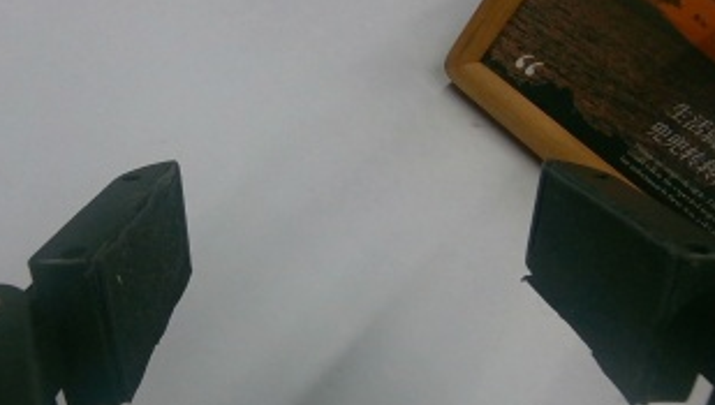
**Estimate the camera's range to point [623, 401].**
17.1 cm

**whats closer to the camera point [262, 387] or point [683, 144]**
point [262, 387]

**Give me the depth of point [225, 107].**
21.8 cm

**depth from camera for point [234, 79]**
22.9 cm

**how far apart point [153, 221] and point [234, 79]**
15.5 cm

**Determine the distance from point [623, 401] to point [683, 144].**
9.8 cm

